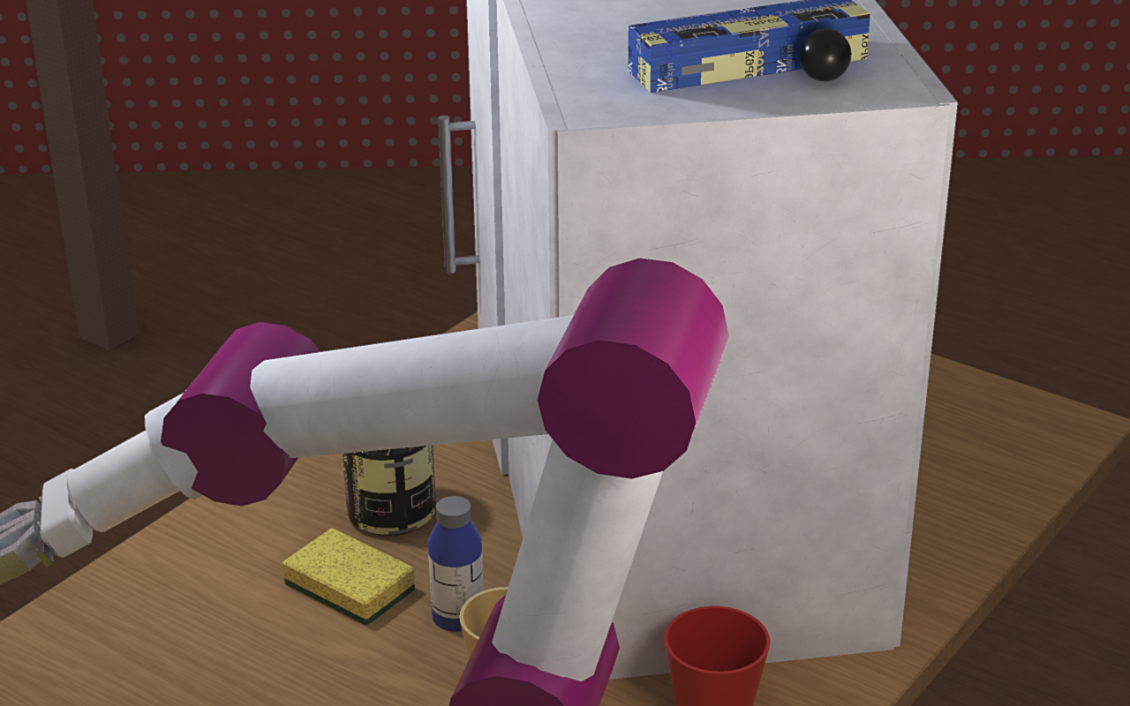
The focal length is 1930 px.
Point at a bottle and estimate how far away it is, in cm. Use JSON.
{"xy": [454, 561], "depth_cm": 168.9}
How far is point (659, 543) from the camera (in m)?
1.604
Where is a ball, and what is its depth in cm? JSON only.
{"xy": [824, 55], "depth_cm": 145.0}
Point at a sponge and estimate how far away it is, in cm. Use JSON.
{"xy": [349, 576], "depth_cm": 175.5}
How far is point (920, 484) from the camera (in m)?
1.922
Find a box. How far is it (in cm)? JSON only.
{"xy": [738, 42], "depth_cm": 146.5}
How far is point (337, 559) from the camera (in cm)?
177.7
